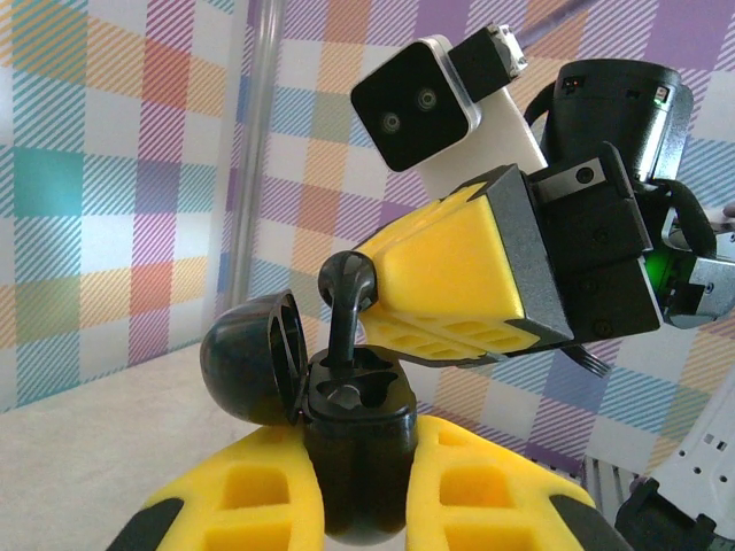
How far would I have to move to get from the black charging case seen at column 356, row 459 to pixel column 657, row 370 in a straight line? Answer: 77 centimetres.
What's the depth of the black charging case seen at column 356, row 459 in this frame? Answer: 7 centimetres.
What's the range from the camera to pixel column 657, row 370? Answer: 68 centimetres.
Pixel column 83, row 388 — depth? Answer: 67 centimetres.
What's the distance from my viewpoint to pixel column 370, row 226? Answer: 86 centimetres.
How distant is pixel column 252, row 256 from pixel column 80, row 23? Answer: 50 centimetres.
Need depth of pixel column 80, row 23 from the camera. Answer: 58 centimetres.
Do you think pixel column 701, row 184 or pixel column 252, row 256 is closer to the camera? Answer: Pixel column 701, row 184.
